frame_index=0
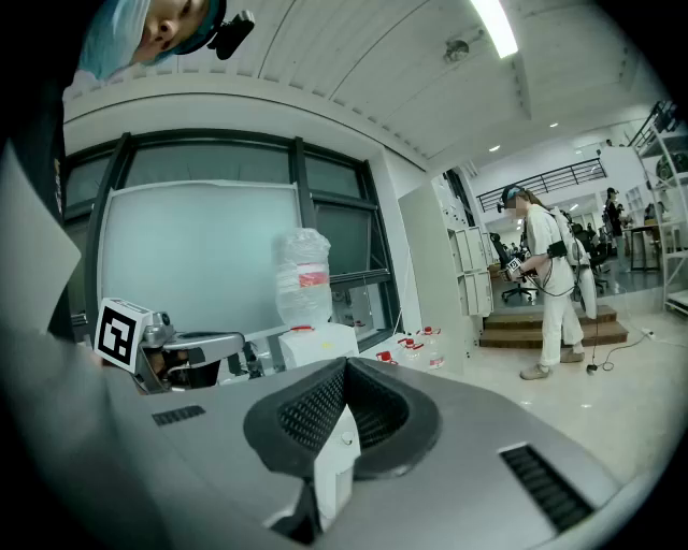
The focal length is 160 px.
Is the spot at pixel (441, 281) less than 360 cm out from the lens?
yes
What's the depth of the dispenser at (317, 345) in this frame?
about 67 cm
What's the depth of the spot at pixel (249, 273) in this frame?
about 116 cm
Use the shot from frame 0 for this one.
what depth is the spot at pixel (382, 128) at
about 178 cm
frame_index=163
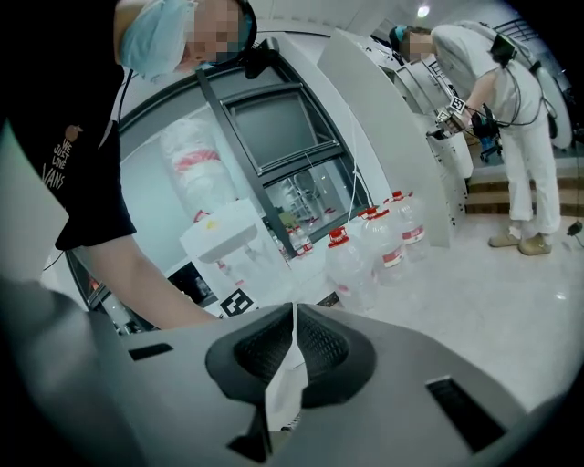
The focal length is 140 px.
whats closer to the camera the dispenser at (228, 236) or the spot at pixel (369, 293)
the dispenser at (228, 236)
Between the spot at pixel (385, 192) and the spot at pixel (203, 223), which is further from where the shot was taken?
the spot at pixel (385, 192)
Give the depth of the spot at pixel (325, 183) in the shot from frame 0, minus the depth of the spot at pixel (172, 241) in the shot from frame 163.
80 cm
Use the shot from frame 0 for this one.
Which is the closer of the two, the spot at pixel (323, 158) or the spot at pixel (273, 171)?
the spot at pixel (273, 171)
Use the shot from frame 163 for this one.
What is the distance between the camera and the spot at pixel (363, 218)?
about 89 cm
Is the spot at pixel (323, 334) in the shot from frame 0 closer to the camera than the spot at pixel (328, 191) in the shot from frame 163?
yes
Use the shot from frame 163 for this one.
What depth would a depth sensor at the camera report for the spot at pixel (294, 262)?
about 108 cm
